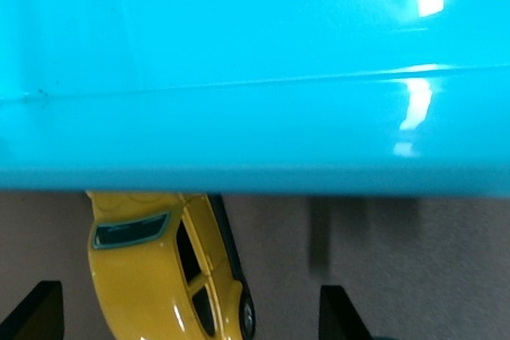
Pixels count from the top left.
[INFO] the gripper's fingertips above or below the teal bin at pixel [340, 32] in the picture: Below.
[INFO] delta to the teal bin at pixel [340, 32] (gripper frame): Right by 5cm, up by 10cm, back by 1cm.
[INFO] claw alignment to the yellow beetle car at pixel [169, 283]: Left by 1cm, up by 2cm.
